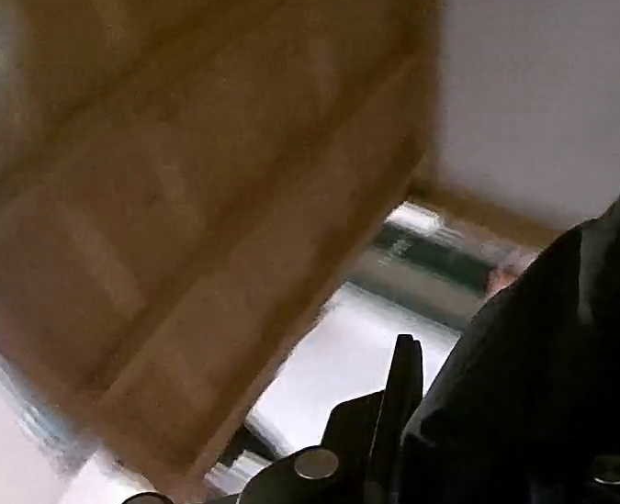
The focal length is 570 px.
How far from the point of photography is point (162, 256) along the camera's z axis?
37.83 inches

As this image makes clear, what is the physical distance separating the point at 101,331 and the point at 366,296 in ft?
7.409

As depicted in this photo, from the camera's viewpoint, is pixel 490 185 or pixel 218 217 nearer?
pixel 218 217

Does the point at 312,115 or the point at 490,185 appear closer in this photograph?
the point at 312,115

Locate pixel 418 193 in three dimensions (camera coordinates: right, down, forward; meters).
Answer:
(0.345, -0.189, 1.792)

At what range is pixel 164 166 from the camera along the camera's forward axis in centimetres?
88.6

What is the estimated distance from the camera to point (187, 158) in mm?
920

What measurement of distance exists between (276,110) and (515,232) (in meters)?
0.911

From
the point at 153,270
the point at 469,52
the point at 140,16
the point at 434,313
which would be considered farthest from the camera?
the point at 434,313

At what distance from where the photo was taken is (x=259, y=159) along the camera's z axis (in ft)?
3.543

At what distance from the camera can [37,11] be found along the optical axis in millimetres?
584

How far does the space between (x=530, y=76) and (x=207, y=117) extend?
79.5 centimetres

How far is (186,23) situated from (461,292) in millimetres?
1862

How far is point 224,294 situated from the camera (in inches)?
45.09

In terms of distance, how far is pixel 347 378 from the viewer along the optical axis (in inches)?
112.50

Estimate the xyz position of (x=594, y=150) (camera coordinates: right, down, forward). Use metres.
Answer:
(0.695, -0.254, 1.260)

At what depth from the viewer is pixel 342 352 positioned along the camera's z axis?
2.974 meters

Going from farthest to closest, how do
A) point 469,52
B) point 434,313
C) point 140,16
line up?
point 434,313, point 469,52, point 140,16

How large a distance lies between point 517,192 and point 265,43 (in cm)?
91.6

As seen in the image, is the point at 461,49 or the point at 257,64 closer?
the point at 257,64

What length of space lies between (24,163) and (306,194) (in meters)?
0.706

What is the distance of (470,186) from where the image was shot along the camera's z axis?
1661mm

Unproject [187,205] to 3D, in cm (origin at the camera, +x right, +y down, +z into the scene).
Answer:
(-21.3, -7.7, 96.6)
